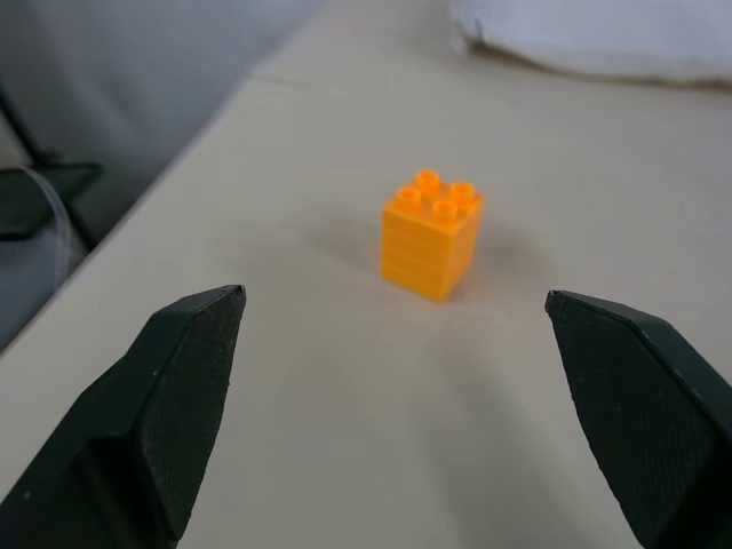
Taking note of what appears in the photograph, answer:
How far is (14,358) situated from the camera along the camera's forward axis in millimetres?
170

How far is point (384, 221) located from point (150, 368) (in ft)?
0.40

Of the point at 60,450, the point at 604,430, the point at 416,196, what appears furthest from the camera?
the point at 416,196

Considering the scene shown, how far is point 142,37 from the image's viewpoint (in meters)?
0.82

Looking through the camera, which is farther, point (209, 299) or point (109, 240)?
point (109, 240)

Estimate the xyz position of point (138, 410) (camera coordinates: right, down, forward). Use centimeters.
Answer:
(-2.9, 1.7, 5.8)

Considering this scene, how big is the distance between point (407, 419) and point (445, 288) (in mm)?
60

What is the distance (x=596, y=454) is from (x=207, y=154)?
270mm

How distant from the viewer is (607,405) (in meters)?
0.08

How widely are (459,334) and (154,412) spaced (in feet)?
0.43

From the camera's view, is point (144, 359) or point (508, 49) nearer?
point (144, 359)

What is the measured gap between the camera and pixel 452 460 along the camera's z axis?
0.426ft

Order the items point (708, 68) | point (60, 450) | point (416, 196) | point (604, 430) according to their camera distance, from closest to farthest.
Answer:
point (60, 450), point (604, 430), point (416, 196), point (708, 68)

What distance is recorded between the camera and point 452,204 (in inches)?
6.54

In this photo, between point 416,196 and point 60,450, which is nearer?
point 60,450

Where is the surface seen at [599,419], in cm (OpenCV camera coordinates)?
(4.2, 2.6, 8.1)

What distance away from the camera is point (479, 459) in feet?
0.42

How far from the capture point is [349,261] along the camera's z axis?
0.20 meters

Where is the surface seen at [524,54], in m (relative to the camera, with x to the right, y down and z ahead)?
(0.134, -0.188, 0.379)

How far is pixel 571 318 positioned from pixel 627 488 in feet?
0.11

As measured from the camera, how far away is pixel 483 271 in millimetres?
202

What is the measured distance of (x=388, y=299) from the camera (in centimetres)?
19.0

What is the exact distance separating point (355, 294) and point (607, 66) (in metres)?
0.32
